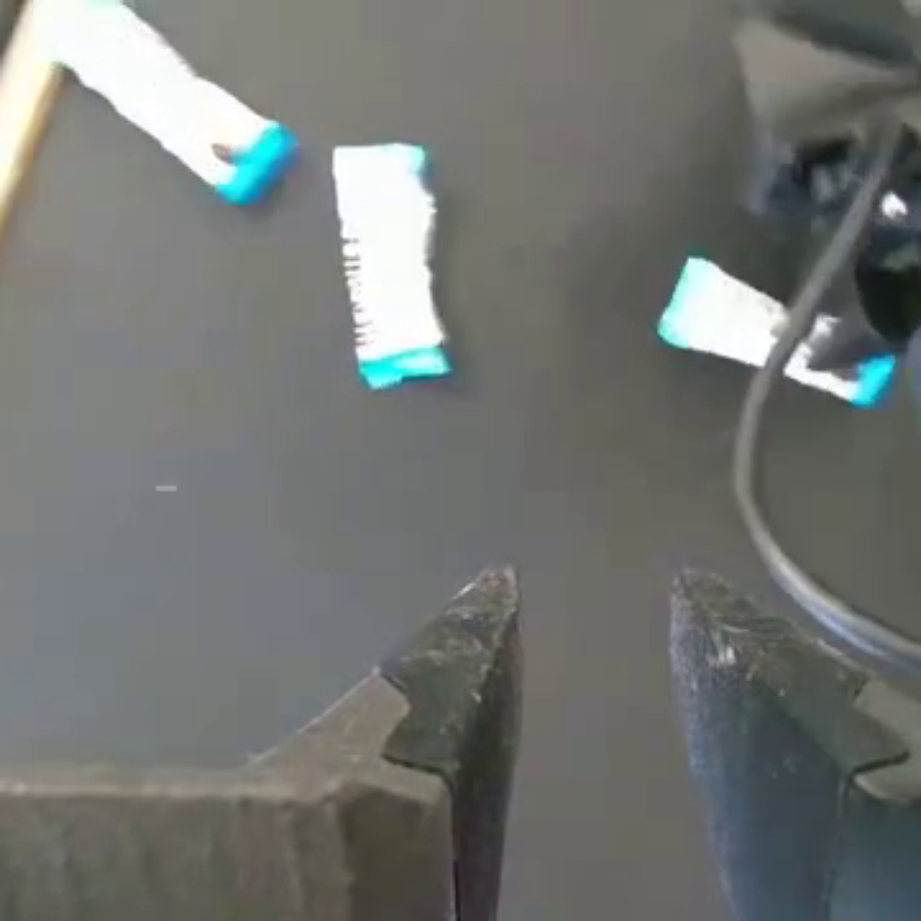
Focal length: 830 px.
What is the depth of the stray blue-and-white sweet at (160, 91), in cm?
31.1
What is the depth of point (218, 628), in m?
0.328
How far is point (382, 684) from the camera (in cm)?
7.2
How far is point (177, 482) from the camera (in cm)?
32.5
